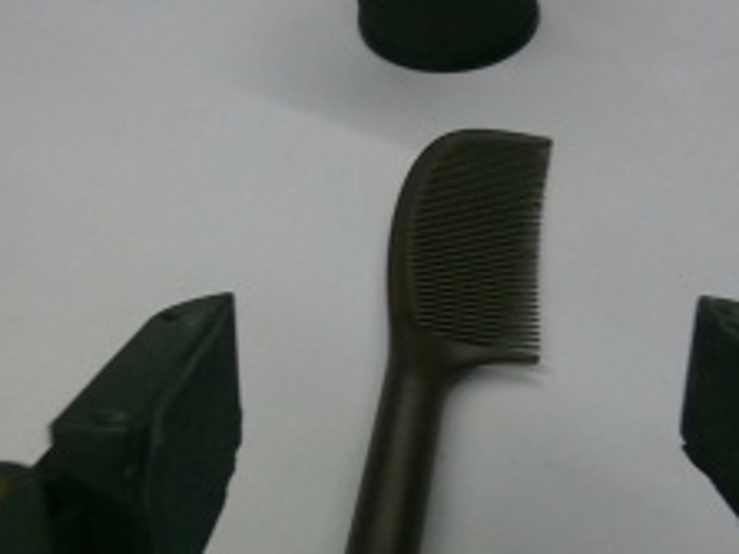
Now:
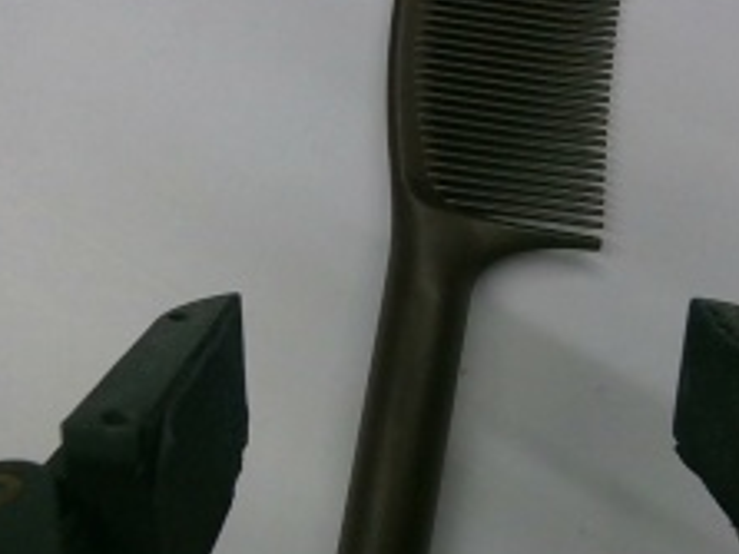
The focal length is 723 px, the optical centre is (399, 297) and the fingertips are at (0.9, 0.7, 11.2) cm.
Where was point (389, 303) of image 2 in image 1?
[385, 399]
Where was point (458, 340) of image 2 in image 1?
[436, 428]
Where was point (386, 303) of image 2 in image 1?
[382, 400]
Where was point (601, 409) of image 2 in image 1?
[551, 484]
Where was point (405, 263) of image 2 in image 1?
[398, 370]
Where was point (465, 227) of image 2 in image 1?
[443, 345]
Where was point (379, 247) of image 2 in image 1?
[377, 366]
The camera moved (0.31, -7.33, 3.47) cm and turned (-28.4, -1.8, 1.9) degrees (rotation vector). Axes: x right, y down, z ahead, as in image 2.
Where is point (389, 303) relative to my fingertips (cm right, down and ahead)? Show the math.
In image 1: (385, 399)
Lens distortion: small
Corrected for the turn = (385, 399) rotated by (28.4, 1.8, -1.9) degrees = (405, 29)
Disparity in y = 29 − 303 = -274 px
Pixels from centre = 29 − 297 = -268 px
Depth = (focal length × move down − pixels from centre × move ahead) / disparity = (723 × (-7.33) − (-268) × 3.47) / (-274) = (-5299.59 − (-929.96)) / (-274) = -4369.63 / (-274) = 15.9 cm
Right of the camera = (x − centre x) × depth / focal length = (389 − 399) × 15.9 / 723 = -0.2 cm
Down from the camera = (y − centre y) × depth / focal length = (303 − 297) × 15.9 / 723 = 0.1 cm
From the fingertips = (right, down, depth) − fingertips = (-0.2, 0.1, 15.9) − (0.9, 0.7, 11.2) = (-1.1, -0.6, 4.7) cm
Is that point where the fingertips would close? no
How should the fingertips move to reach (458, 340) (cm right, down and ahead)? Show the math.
In image 1: (436, 428)
Lens distortion: small
Corrected for the turn = (436, 428) rotated by (28.4, 1.8, -1.9) degrees = (459, 58)
Disparity in y = 58 − 340 = -282 px
Pixels from centre = 58 − 297 = -239 px
Depth = (focal length × move down − pixels from centre × move ahead) / disparity = (723 × (-7.33) − (-239) × 3.47) / (-282) = (-5299.59 − (-829.33)) / (-282) = -4470.26 / (-282) = 15.9 cm
Right of the camera = (x − centre x) × depth / focal length = (458 − 399) × 15.9 / 723 = 1.3 cm
Down from the camera = (y − centre y) × depth / focal length = (340 − 297) × 15.9 / 723 = 0.9 cm
From the fingertips = (right, down, depth) − fingertips = (1.3, 0.9, 15.9) − (0.9, 0.7, 11.2) = (0.4, 0.2, 4.7) cm
Is that point where the fingertips would close? no
